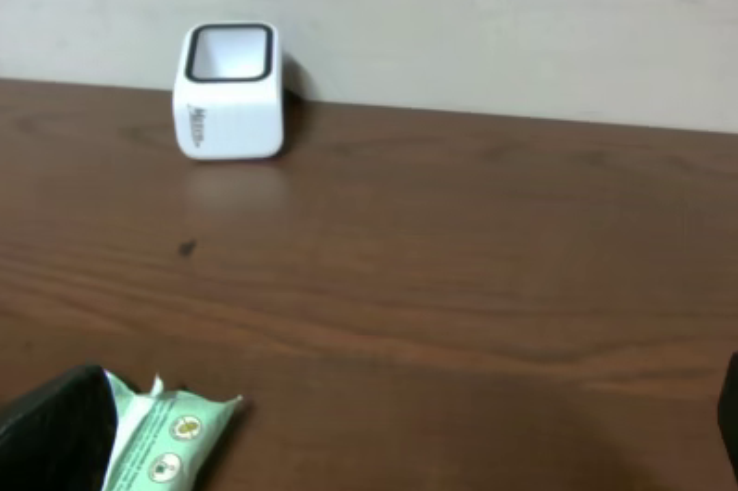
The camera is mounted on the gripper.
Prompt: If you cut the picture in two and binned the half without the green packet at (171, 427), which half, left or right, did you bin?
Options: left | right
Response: right

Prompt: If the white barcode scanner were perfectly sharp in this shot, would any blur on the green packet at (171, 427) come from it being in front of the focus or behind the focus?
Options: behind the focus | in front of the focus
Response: in front of the focus

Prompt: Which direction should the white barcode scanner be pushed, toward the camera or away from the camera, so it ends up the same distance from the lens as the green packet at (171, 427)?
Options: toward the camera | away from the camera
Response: toward the camera

